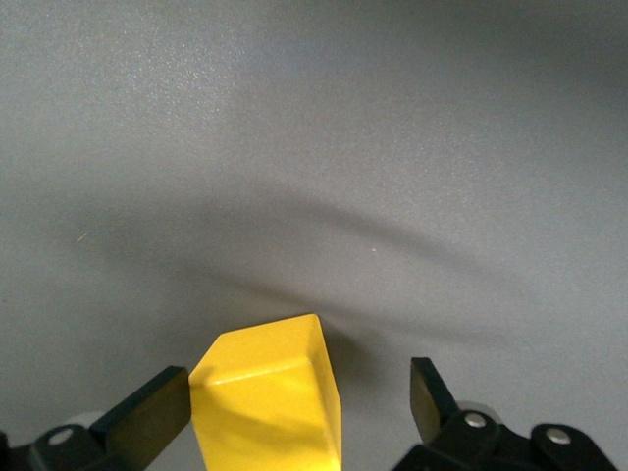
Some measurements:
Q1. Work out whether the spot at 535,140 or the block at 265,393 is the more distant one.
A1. spot at 535,140

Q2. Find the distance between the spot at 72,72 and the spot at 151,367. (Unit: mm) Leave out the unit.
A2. 144

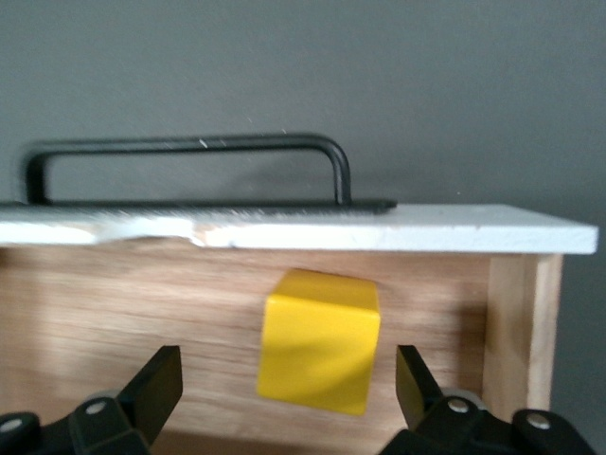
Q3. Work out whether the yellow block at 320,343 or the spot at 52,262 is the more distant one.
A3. spot at 52,262

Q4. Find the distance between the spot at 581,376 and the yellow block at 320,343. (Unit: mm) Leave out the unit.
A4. 290

